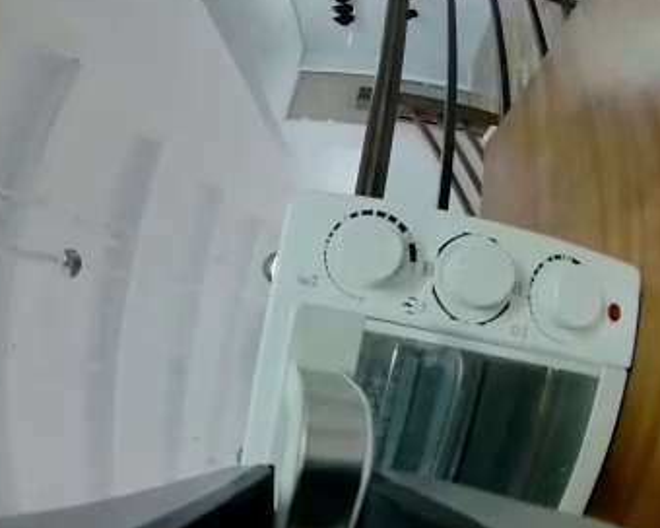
[request] Say how much deeper pixel [323, 138] sits than pixel [492, 290].
[reply] Approx. 3.60 m
[request] Find the distance between pixel [323, 138] and pixel [338, 239].
[reply] Approx. 3.92 m
[request] What's the range from the camera to pixel [148, 148]?
[reply] Approx. 3.01 m
[request] From where this photo was taken, how far away is pixel [338, 239]?
[reply] Approx. 0.17 m
[request] Range to pixel [57, 210]?
[reply] Approx. 2.05 m
[request] What is the depth value of pixel [109, 338]?
[reply] Approx. 2.69 m
[request] If I'm looking through this camera, how far away is pixel [210, 70]?
[reply] Approx. 2.11 m
